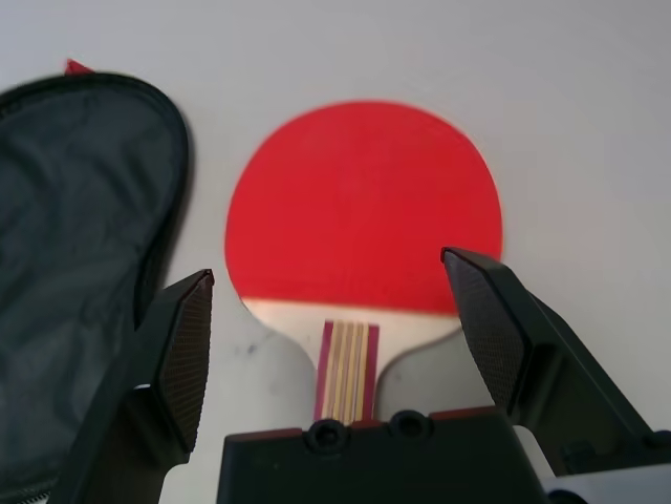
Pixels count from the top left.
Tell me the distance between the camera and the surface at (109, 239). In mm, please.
From where the picture was taken, the surface at (109, 239) is about 229 millimetres away.

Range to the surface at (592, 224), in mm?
The estimated depth of the surface at (592, 224) from the camera is 219 millimetres.

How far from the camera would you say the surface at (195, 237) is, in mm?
The surface at (195, 237) is at a depth of 227 millimetres.

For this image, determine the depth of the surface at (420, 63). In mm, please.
The range from the camera to the surface at (420, 63) is 270 millimetres.

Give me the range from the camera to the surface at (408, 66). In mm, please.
The camera sees the surface at (408, 66) at a depth of 269 millimetres.

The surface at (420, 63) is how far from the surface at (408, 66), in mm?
As the crow flies, the surface at (408, 66) to the surface at (420, 63) is 9 millimetres.

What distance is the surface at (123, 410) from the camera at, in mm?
The picture puts the surface at (123, 410) at a depth of 79 millimetres.

